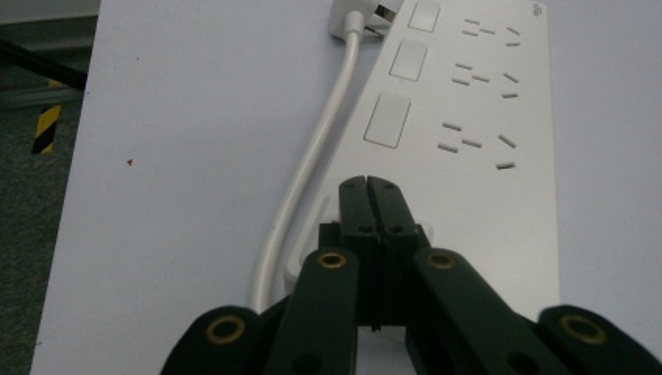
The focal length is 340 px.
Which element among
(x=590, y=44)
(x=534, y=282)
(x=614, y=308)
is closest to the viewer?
(x=534, y=282)

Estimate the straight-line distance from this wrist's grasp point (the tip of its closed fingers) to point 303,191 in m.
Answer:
0.043

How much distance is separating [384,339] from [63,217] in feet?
0.443

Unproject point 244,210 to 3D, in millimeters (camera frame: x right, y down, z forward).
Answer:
(-36, 10, 144)

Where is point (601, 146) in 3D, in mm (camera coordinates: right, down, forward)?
(143, -21, 176)

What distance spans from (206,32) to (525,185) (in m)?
0.200

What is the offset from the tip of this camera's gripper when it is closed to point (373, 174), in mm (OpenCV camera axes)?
(6, -11, 16)

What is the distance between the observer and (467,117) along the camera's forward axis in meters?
0.147

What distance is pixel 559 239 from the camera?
14.4cm

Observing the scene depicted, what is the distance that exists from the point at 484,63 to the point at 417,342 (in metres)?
0.150

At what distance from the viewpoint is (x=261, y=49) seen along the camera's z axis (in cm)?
20.6

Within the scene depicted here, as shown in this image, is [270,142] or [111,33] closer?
[270,142]

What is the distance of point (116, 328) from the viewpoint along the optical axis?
0.115m

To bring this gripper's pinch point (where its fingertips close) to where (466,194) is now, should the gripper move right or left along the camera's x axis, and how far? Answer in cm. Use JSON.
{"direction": "right", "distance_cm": 4.0}

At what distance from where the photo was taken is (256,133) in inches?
6.62

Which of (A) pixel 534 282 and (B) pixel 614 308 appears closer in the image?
(A) pixel 534 282

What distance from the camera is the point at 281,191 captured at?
0.150 meters

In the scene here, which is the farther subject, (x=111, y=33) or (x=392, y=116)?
(x=111, y=33)

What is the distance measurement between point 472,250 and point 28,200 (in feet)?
3.533

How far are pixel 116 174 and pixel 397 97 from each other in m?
0.130

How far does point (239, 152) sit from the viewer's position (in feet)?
0.528

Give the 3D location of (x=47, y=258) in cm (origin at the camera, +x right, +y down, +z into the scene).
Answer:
(-63.9, 16.3, 75.9)

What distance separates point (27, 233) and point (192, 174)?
916 millimetres

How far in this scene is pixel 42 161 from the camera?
901mm

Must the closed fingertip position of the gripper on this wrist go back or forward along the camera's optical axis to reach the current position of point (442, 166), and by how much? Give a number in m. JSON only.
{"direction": "forward", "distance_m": 0.019}

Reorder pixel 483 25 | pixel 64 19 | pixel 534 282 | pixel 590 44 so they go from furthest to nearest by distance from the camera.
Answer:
pixel 64 19 > pixel 590 44 > pixel 483 25 > pixel 534 282

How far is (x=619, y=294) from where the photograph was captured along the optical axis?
13.1 cm
